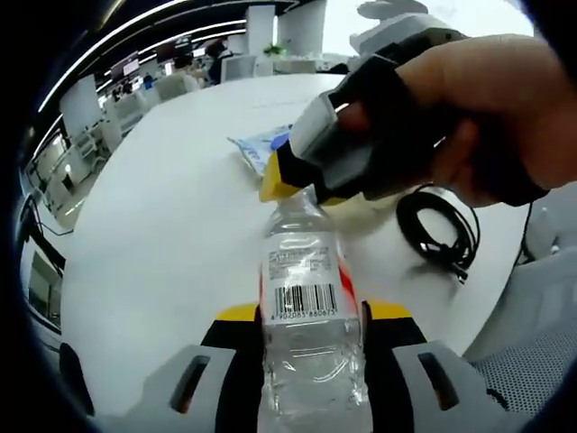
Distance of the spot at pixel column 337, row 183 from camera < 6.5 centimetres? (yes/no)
No.
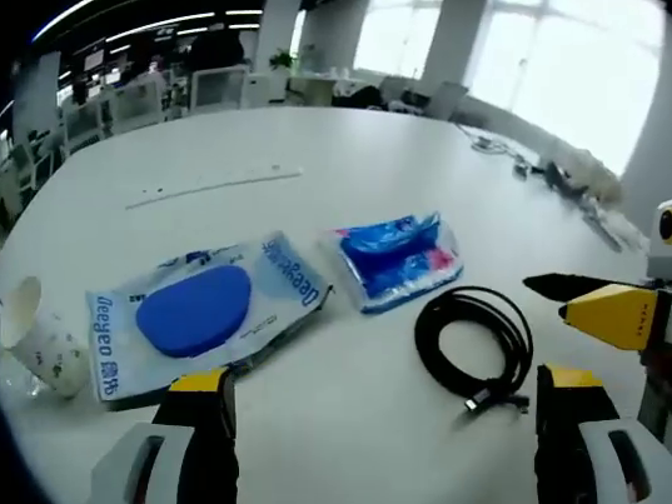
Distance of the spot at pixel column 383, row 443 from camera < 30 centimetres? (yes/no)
Yes.
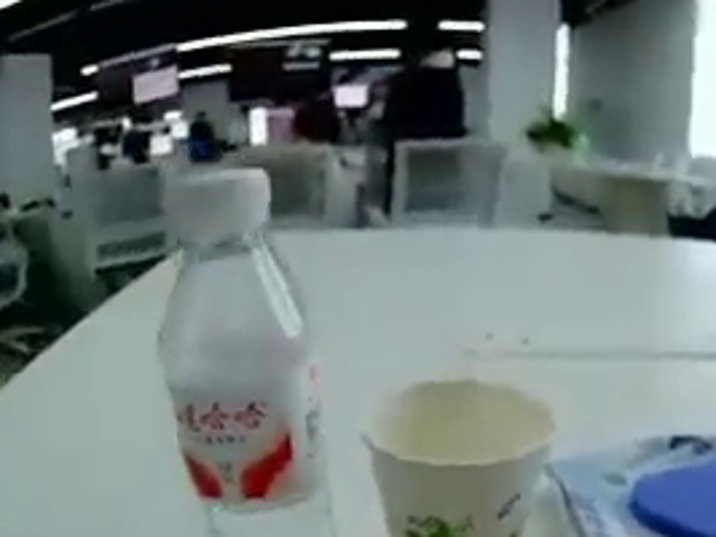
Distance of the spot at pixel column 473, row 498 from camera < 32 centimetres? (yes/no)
Yes.
